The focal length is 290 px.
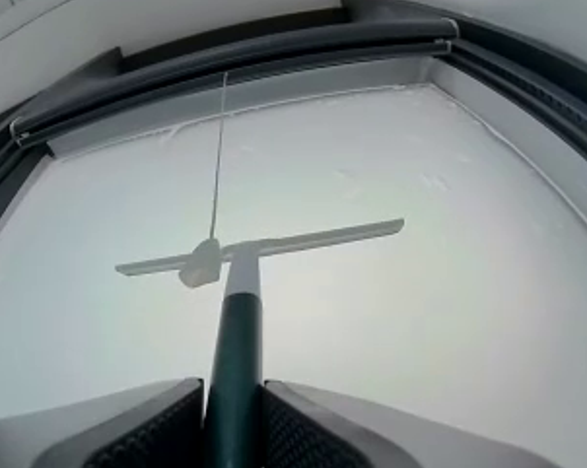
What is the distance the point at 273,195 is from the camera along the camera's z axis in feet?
1.02

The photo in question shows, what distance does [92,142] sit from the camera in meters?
0.46

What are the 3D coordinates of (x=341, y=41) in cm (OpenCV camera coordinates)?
(8.0, -29.1, 41.0)

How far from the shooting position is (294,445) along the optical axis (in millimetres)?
78

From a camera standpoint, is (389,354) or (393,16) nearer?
(389,354)

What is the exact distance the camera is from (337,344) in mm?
194

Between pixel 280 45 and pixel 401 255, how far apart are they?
35.8cm

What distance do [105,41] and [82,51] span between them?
0.11 metres

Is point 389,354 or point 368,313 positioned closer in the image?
point 389,354

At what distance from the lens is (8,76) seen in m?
0.83

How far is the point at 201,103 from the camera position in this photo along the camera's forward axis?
0.45m

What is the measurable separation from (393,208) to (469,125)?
0.22m

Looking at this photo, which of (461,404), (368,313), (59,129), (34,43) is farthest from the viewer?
(34,43)

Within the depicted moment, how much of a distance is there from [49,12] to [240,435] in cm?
145.2

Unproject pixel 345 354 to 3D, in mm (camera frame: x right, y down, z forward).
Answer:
(36, 80, 189)

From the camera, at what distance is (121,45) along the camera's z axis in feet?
2.96

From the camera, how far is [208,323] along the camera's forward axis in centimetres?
21.2

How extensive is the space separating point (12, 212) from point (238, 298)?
48.9 cm

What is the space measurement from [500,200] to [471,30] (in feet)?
1.05

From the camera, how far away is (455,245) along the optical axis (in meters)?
0.24

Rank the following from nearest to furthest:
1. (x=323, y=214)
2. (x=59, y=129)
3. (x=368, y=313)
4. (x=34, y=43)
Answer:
(x=368, y=313), (x=323, y=214), (x=59, y=129), (x=34, y=43)

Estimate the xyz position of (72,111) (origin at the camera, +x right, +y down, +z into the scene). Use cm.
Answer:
(-36.7, -21.7, 39.6)
